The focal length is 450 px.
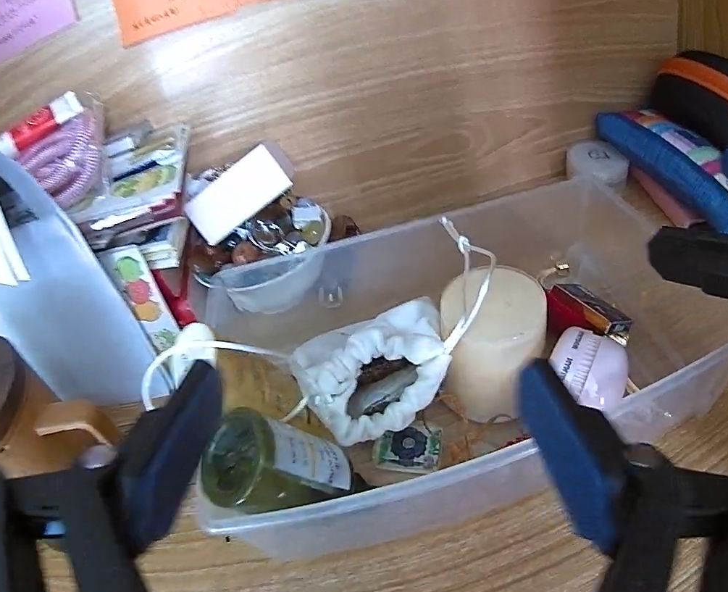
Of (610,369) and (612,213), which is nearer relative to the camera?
(610,369)

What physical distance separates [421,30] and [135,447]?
33.9 centimetres

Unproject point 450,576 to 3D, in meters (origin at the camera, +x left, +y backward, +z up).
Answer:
(-0.040, -0.181, -0.136)

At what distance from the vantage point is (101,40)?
0.246m

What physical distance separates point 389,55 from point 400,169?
100 mm

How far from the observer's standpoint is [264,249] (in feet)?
0.975

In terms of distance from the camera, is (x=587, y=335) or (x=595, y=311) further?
(x=595, y=311)

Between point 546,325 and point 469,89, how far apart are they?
0.233 meters

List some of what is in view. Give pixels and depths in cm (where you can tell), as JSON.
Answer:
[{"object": "clear plastic bin", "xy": [692, 367]}, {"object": "green glass bottle", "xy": [272, 461]}, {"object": "cream candle", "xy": [492, 330], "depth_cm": 20.1}, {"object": "pink round gadget", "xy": [594, 367], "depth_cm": 17.8}, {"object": "white drawstring pouch", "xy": [373, 381], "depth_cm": 20.2}]

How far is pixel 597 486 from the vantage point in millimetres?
64

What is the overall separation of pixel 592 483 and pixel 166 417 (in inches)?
3.24

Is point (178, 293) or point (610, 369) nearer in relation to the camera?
point (610, 369)

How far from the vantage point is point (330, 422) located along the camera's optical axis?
194mm

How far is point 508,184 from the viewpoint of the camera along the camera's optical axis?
40.6 centimetres

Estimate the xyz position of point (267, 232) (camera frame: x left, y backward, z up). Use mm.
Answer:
(67, -304, 43)

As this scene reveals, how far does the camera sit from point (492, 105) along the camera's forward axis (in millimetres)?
353

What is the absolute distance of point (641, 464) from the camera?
65mm

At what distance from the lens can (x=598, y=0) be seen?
300 millimetres
